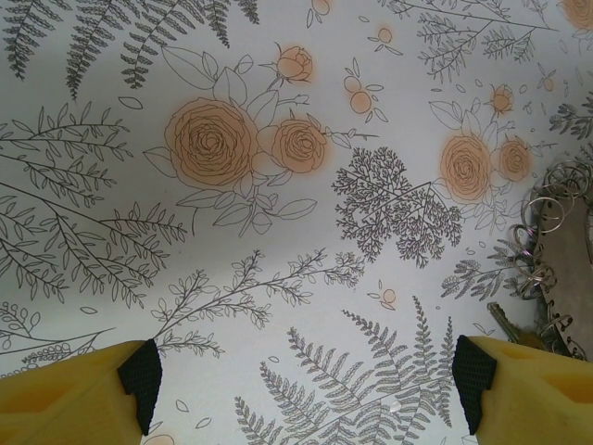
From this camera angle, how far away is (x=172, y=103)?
6.03 inches

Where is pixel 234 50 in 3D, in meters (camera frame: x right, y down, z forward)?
(-0.030, -0.079, 0.164)

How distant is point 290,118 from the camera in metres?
0.17

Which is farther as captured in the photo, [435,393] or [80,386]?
[435,393]

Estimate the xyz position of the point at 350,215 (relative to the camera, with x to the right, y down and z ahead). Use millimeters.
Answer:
(26, -4, 183)

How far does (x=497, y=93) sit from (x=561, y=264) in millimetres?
119

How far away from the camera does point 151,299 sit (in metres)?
0.15

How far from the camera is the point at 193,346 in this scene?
15.2 cm

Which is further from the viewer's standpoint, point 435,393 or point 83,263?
point 435,393

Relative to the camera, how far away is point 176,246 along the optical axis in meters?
0.15

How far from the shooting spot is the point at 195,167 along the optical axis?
0.16m

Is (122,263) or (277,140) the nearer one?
(122,263)

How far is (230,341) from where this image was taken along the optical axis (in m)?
0.16

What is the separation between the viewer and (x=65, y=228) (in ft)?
0.45

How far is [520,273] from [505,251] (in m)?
0.02

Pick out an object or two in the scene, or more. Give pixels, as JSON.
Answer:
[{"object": "dull brownish-grey keyring", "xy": [567, 255]}]

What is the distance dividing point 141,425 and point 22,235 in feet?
0.30

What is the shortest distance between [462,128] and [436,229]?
64 mm
